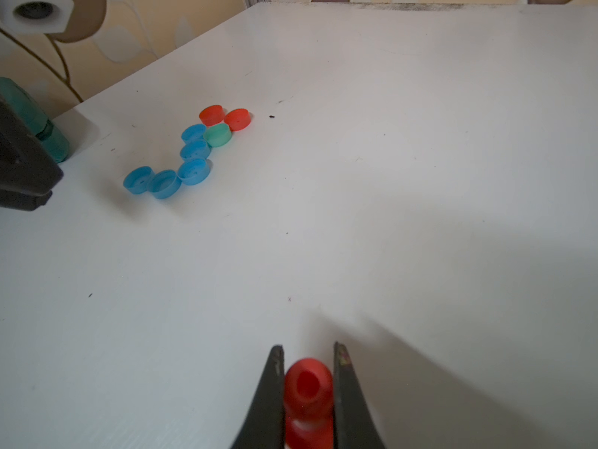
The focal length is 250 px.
**Is the surface at [291, 220] at a shallower depth than the surface at [242, 414]?**
nope

**Which sits closer to the camera, the surface at [224, 250] or the surface at [456, 56], in this frame?**
surface at [224, 250]

**From this vantage point, how far off is the surface at [448, 298]? (in meters) Just the number.**
0.127

**How far is the surface at [224, 250] located from the surface at [271, 186]? (in meters) Just the number.**
0.060

**Is the surface at [256, 61] nearer than 0.9 m to the camera or not?**
yep

**How far is the surface at [271, 186] from me, looking through this camera? (in meters) Just the number.**
0.202

**Distance from the surface at [242, 414] to the surface at [448, 298]? (in meters) Just the number.**
0.113

